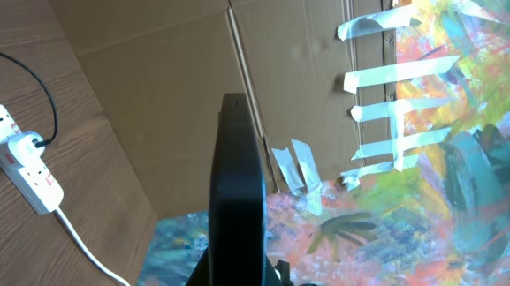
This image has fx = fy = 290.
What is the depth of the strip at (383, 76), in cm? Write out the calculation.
Physical span ~ 34.1 cm
Edges: (344, 84), (455, 62)
Span in pixels = sqrt((455 - 344)**2 + (84 - 62)**2) = 113 px
Distance = focal length * physical span / span in pixels = 290 * 34.1 / 113 = 87.5 cm
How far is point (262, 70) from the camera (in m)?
0.837
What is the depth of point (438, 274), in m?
1.277
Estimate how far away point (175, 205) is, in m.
1.053
